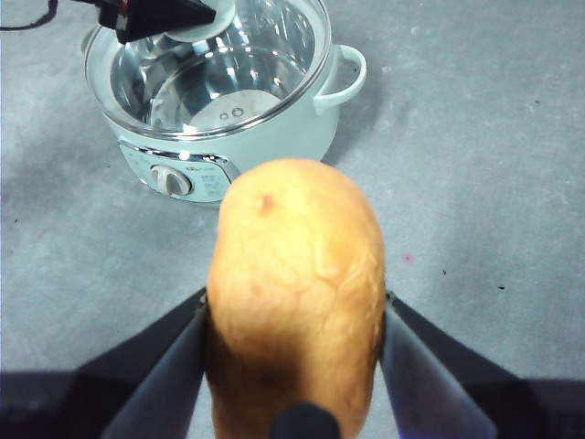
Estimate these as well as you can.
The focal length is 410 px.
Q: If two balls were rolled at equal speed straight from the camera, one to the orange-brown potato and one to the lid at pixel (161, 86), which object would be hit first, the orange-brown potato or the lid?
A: the orange-brown potato
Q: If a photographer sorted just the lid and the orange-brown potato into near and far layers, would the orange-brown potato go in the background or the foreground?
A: the foreground
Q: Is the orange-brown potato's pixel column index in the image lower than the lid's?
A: no
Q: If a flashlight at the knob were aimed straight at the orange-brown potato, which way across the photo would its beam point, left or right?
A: right
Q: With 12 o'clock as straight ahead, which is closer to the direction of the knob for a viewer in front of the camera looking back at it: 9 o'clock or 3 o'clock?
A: 3 o'clock
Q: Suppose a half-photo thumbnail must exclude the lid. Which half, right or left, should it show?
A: right
